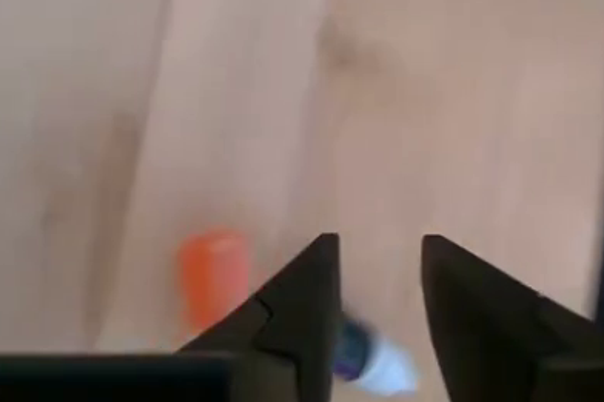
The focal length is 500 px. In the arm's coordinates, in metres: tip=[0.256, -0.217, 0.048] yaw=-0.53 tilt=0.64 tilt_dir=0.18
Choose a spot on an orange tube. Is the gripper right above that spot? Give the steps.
Orange tube: at (211, 276)
Spot straight below the gripper: (283, 242)
Error right in the picture ~ -0.024 m
Error up in the picture ~ -0.008 m
Picture right, in the arm's axes = (cos(yaw), sin(yaw)) = (cos(-0.53), sin(-0.53)) = (0.863, -0.506)
Picture up, in the arm's axes = (-sin(yaw), cos(yaw)) = (0.506, 0.863)
Move = error right * picture right + error up * picture up = -0.024 * (0.863, -0.506) + (-0.008) * (0.506, 0.863) = (-0.025, 0.005) m
Goal = tip + move = (0.256, -0.217) + (-0.025, 0.005) = (0.231, -0.212) m
Distance to move = sqrt((-0.025)**2 + 0.005**2) = 0.025 m
Lined up (within 0.02 m)? 0.025 >= 0.02, so no
